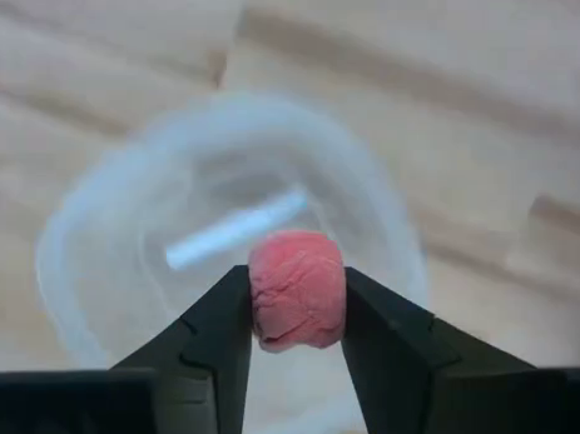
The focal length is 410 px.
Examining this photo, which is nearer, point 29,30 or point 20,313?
point 29,30

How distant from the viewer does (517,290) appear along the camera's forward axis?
0.248m

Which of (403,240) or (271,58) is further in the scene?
(403,240)

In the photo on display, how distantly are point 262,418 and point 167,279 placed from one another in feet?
0.365

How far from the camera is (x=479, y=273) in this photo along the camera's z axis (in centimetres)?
24.4

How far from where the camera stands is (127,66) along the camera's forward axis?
0.210 m

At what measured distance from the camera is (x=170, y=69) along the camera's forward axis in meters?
0.211

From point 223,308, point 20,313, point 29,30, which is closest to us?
point 223,308

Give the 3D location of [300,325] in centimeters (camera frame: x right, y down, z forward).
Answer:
(0.2, 2.4, 9.1)

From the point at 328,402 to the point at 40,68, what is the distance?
25.9cm

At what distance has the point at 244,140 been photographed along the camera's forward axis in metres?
0.221

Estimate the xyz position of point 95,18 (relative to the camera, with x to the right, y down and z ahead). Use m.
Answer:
(-0.101, -0.103, 0.203)

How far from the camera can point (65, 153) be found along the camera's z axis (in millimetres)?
220

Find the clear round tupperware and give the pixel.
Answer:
(118, 258)

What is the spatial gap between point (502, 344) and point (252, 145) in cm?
19.4

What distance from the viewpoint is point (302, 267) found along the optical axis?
0.302ft

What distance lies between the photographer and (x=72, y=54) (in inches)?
8.16

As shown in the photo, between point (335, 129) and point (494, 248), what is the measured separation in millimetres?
115
